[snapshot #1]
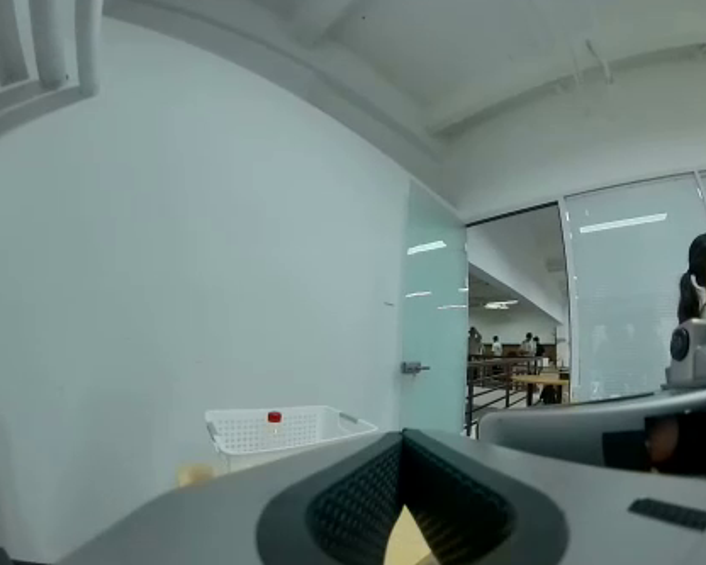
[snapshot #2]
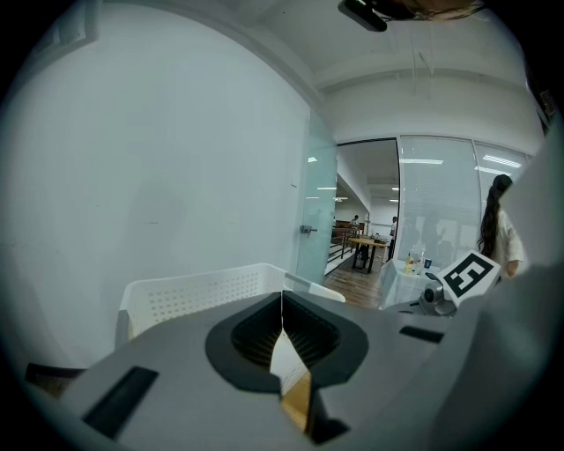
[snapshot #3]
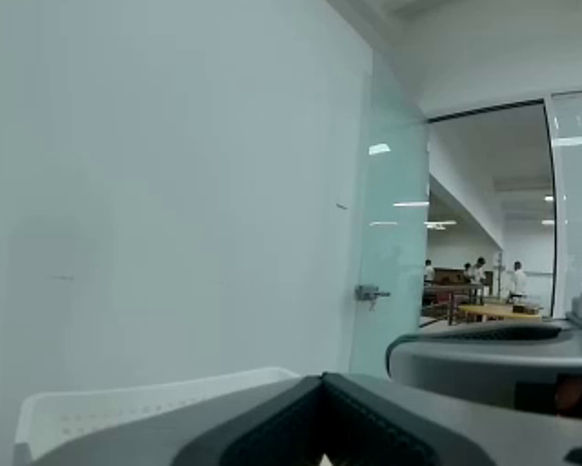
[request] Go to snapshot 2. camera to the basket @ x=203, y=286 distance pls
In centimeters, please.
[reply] 26.9
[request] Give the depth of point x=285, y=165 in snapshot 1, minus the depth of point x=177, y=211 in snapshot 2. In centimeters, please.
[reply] 72.5
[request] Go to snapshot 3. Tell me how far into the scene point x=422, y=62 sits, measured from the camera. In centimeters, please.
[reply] 186.1
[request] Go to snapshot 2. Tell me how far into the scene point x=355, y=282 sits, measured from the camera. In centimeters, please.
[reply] 235.1
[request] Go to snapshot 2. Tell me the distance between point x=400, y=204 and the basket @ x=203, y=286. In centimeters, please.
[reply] 191.1
